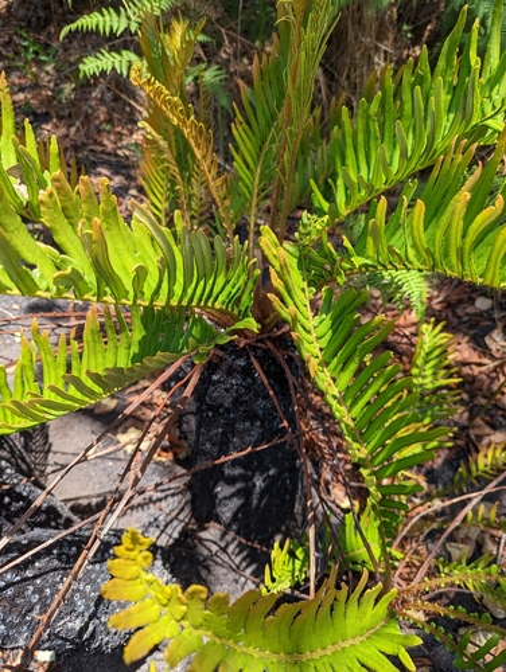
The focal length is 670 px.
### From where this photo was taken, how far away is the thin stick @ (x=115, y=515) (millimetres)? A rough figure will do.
The depth is 731 millimeters.

